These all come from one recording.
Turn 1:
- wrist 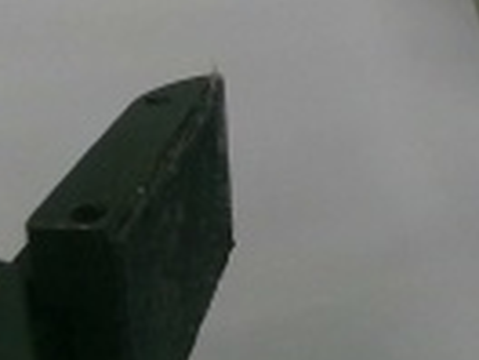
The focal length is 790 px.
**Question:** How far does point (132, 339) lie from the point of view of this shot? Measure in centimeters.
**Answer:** Approximately 7.3 cm.

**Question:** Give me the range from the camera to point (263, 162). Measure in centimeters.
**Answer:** Approximately 16.0 cm.

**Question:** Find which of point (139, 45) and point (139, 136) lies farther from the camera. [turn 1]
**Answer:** Point (139, 45).

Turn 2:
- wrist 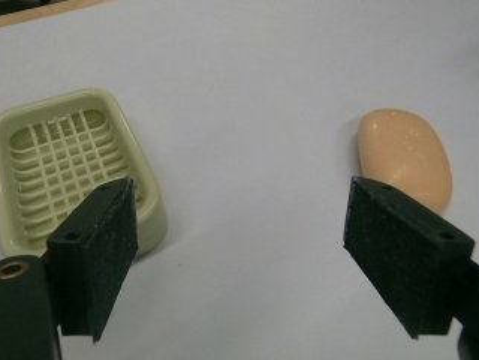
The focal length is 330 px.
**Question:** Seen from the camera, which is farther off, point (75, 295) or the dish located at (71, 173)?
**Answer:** The dish located at (71, 173).

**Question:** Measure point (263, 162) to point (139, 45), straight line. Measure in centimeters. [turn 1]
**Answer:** Approximately 4.1 cm.

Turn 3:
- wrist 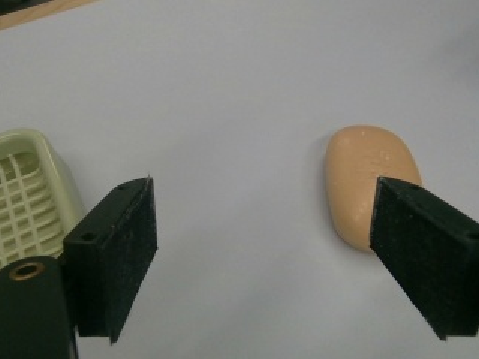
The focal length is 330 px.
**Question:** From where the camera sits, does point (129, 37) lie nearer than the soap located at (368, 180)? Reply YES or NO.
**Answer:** NO.

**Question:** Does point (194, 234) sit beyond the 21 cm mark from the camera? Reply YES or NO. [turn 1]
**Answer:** NO.

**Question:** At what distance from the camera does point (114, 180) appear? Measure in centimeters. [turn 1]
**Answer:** Approximately 7.8 cm.

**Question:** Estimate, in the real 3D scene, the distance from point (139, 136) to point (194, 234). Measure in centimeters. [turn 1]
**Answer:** Approximately 1.2 cm.

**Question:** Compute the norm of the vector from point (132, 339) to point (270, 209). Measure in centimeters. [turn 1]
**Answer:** Approximately 8.3 cm.

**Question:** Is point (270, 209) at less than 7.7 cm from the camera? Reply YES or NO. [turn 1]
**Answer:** NO.

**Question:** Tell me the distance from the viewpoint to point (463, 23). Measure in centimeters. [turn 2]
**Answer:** Approximately 40.0 cm.

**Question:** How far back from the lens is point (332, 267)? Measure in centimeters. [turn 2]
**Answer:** Approximately 19.6 cm.

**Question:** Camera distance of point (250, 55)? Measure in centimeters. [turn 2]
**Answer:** Approximately 32.1 cm.

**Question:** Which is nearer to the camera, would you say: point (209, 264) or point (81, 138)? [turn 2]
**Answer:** Point (209, 264).

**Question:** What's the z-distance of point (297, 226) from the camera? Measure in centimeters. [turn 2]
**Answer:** Approximately 21.0 cm.

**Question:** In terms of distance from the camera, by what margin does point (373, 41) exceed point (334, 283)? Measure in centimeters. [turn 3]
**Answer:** Approximately 13.7 cm.

